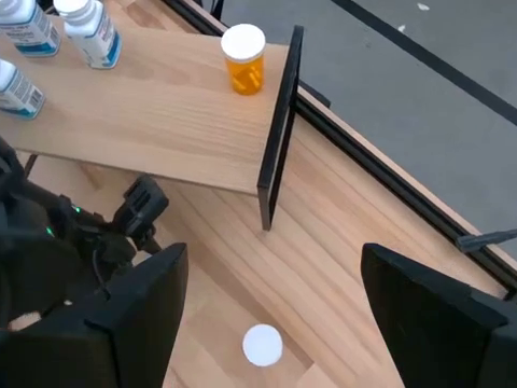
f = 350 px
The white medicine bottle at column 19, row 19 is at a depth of 15.8 inches.
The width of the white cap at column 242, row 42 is 1.8 inches.
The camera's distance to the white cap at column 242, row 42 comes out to 13.8 inches.
